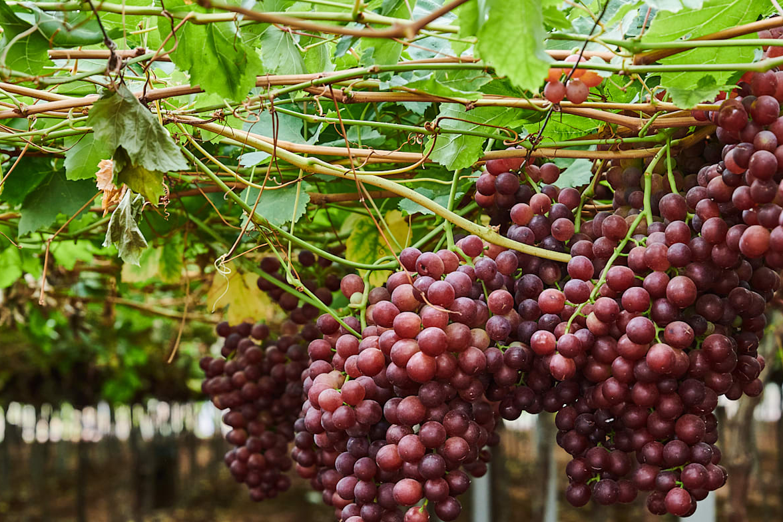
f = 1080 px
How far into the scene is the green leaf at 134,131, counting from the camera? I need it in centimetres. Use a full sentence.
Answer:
The distance between the lens and the green leaf at 134,131 is 87.3 centimetres.
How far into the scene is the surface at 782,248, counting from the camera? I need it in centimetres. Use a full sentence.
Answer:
The distance between the lens and the surface at 782,248 is 77.9 centimetres.
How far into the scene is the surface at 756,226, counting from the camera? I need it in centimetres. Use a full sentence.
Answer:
The distance between the lens and the surface at 756,226 is 80.5 centimetres.
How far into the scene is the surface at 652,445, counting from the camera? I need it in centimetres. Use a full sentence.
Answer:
The distance between the lens and the surface at 652,445 is 93.7 centimetres.
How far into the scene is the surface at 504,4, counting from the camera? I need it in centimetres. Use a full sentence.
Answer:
The distance between the lens and the surface at 504,4 is 77.0 centimetres.
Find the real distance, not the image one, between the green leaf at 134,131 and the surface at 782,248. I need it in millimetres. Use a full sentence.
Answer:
The distance of the green leaf at 134,131 from the surface at 782,248 is about 516 millimetres.
